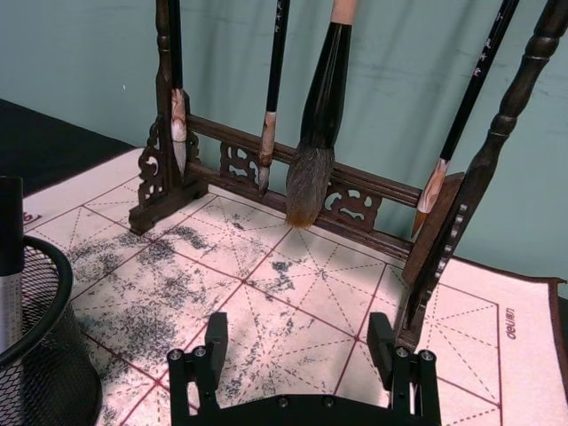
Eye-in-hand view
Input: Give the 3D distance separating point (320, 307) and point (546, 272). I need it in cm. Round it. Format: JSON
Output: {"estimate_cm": 22}
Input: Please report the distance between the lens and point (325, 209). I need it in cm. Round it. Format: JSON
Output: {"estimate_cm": 28}
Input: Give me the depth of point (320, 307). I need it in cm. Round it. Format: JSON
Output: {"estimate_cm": 28}
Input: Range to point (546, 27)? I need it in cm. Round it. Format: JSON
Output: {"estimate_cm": 17}
